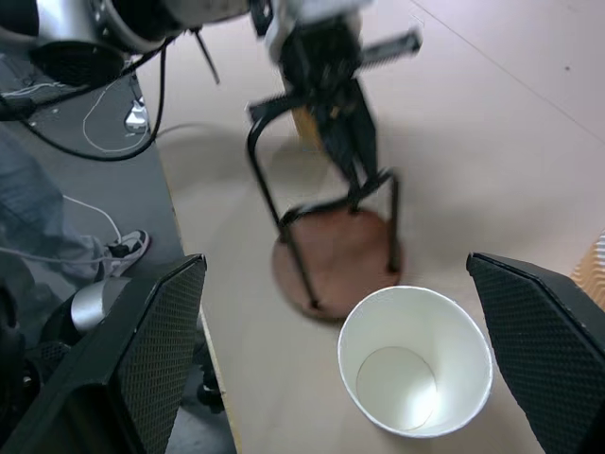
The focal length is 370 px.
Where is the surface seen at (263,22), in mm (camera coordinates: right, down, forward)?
(-22, -131, 235)

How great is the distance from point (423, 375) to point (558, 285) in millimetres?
200

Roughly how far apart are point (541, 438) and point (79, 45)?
337mm

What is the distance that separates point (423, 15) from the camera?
0.49 m

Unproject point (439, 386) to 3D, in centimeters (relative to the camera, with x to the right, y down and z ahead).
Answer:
(9.2, 10.1, 24.3)

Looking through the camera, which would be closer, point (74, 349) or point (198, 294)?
point (74, 349)

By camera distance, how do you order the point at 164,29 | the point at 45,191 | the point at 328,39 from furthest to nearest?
the point at 45,191 > the point at 164,29 > the point at 328,39

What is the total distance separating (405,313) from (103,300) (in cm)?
34.3

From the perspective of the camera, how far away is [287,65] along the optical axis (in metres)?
0.23

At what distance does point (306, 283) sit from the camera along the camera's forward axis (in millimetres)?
283

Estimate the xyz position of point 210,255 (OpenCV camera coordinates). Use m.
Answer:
(-0.075, 0.022, 0.322)

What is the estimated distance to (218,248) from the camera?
0.33m

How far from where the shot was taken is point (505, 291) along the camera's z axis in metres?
0.09

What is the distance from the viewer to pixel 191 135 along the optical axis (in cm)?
40.8

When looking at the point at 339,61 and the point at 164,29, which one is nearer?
the point at 339,61

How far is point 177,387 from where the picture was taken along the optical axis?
0.08 meters

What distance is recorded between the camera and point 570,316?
66 mm

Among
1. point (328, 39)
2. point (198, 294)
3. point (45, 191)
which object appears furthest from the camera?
point (45, 191)

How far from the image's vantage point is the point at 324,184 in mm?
349

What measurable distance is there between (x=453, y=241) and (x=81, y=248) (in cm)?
105.4

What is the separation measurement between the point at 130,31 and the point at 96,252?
3.419 feet

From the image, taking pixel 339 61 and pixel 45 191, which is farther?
pixel 45 191
